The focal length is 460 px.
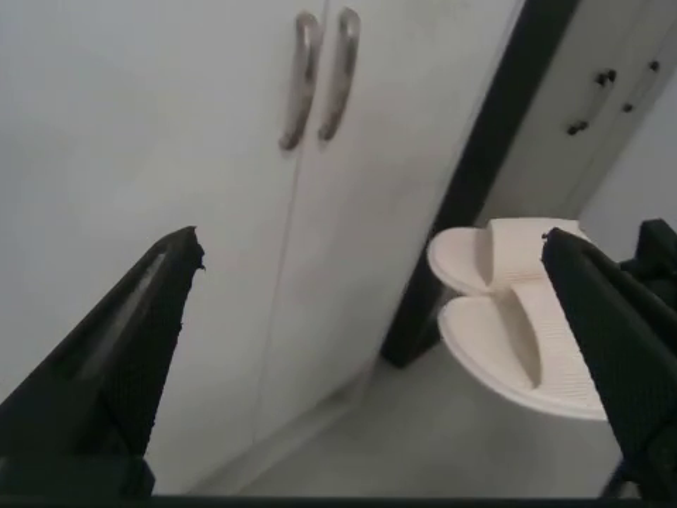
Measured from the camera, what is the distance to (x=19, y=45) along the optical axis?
0.136 meters

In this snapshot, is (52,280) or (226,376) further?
(226,376)

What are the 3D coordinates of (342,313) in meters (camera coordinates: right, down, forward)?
(0.002, 0.053, 0.402)

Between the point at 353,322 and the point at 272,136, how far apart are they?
237 mm

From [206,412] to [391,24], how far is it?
28.1cm

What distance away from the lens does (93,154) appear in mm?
168

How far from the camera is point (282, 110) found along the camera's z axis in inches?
9.21

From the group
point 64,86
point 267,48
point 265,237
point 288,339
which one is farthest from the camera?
point 288,339

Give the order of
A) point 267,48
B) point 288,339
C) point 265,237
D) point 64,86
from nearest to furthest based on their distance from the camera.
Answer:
1. point 64,86
2. point 267,48
3. point 265,237
4. point 288,339

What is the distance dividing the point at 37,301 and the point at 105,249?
32 mm

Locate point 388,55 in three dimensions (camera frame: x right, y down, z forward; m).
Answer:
(0.031, -0.123, 0.285)

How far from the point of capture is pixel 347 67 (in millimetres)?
250

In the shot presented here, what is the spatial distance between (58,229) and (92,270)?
0.083 feet

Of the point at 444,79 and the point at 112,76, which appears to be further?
the point at 444,79

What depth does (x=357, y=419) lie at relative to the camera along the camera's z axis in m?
0.823

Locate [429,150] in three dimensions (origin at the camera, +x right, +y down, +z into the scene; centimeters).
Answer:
(7.5, -8.7, 38.4)

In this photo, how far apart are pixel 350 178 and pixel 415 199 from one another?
0.112 metres

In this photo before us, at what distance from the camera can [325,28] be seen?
9.21 inches

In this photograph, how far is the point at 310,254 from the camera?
1.030ft

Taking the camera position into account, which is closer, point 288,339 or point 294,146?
point 294,146

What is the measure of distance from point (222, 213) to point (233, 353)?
111mm

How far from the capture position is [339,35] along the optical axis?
24.3cm

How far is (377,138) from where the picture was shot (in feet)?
1.030
